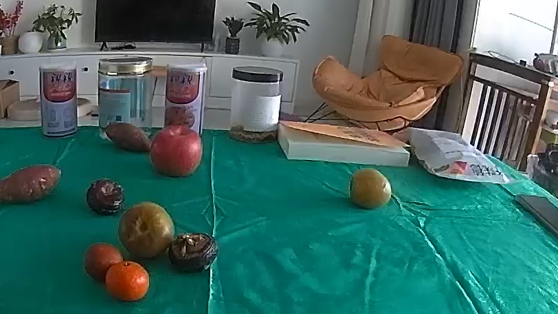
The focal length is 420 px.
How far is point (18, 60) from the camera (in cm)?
293.0
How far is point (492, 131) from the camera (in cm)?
232.4
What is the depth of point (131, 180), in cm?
56.9
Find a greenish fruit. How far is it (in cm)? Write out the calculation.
Position in the image: (370, 189)
Edge pixels: (349, 189), (391, 189)
Size in the image = 391 - 349 = 42 px
Actual size ≈ 5.9 cm
Distance = focal length · actual size / size in the image = 420 · 5.9 / 42 = 59.0 cm
